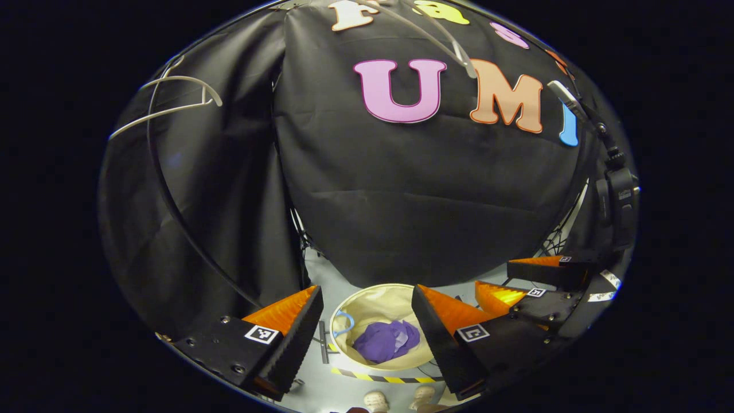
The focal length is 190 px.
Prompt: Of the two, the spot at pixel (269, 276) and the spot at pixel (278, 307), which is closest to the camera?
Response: the spot at pixel (278, 307)

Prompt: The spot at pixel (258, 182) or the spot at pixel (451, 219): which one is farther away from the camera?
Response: the spot at pixel (451, 219)

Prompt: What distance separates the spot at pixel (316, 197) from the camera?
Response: roughly 67.2cm

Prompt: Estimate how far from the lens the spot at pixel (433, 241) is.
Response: roughly 71.7cm

